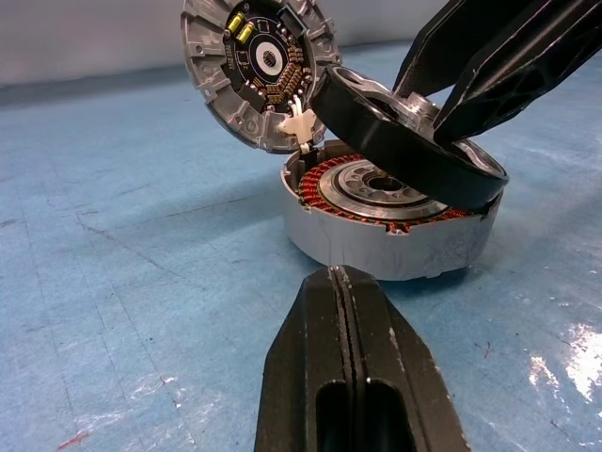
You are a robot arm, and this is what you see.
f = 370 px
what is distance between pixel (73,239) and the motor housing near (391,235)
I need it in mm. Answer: about 154 mm
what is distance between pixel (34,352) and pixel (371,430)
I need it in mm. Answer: about 119 mm
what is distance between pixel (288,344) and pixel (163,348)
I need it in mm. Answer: about 71 mm
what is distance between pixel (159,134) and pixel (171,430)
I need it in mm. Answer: about 263 mm
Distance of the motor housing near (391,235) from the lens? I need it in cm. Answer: about 13.1 cm
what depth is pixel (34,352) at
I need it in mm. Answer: about 124 mm
